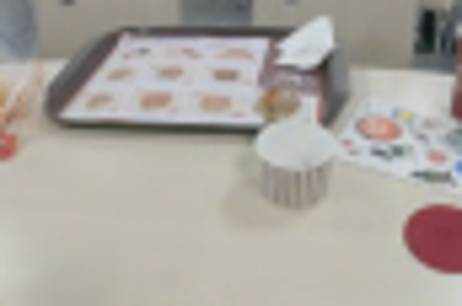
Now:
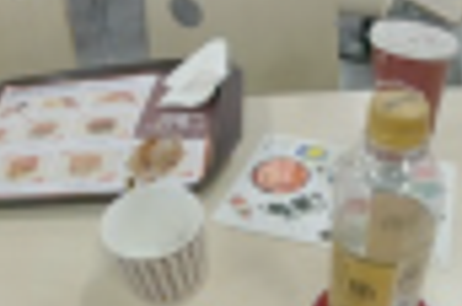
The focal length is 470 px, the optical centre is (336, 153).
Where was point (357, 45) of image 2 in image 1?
[415, 35]
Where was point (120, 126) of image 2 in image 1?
[243, 76]
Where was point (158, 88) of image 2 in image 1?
[272, 50]
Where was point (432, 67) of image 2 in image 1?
out of view
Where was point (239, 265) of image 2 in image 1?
[350, 188]
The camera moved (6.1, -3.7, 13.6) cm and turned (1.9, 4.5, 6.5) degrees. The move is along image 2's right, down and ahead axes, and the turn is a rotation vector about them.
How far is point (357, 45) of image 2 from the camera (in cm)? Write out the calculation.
Match in image 1: (415, 35)
Lens distortion: small
Corrected for the turn = (415, 35) rotated by (-1.9, -4.5, -6.5) degrees = (364, 46)
Shift in x = 364 - 357 = 7 px, too small to triangulate
Estimated depth ~ 266.5 cm
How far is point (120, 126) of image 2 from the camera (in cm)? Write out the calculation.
Match in image 1: (243, 76)
Lens distortion: too large to triangulate
Estimated depth ~ 51.9 cm
